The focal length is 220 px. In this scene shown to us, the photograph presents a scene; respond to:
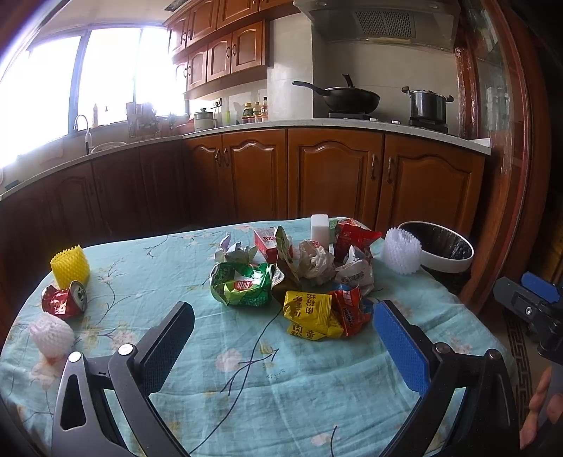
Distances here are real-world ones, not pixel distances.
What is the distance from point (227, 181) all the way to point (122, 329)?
4.246 ft

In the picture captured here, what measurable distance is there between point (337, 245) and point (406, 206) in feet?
2.252

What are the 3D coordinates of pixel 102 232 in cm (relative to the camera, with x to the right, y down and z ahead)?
(-111.4, -2.6, 103.0)

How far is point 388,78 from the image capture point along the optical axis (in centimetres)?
102.3

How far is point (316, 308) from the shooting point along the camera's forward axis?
261mm

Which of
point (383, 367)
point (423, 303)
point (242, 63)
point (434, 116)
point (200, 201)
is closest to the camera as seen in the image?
point (383, 367)

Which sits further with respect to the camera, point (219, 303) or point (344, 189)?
point (344, 189)

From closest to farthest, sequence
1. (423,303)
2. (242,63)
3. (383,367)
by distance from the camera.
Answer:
(383,367) → (423,303) → (242,63)

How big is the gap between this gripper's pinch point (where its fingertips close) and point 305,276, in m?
0.230

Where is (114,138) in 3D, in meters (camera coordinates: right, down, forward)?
(-1.427, -0.841, 1.330)

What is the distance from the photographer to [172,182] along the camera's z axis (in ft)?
5.040

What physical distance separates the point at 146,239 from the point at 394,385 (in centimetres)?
63.2

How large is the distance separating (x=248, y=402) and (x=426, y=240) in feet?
2.004

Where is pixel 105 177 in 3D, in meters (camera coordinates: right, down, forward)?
(-1.150, -0.388, 1.054)

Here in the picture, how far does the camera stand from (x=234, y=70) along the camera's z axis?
129.6 cm

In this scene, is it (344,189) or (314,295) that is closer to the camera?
(314,295)

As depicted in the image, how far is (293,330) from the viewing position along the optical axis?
10.76 inches

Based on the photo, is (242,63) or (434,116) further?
(242,63)

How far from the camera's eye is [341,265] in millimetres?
393

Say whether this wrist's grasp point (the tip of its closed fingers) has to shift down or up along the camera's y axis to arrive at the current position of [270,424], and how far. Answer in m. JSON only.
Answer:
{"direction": "down", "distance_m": 0.158}

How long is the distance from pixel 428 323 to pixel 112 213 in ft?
5.100

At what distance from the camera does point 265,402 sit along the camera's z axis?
0.189 meters

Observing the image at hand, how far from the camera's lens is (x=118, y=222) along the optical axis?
44.29 inches

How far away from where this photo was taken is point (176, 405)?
0.568ft

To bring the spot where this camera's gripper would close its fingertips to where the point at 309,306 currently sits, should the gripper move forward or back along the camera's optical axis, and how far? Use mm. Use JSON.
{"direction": "forward", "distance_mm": 133}

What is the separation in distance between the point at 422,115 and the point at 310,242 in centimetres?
105.6

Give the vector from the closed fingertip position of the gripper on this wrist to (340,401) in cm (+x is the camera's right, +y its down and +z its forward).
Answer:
(6.3, 14.0, 4.8)
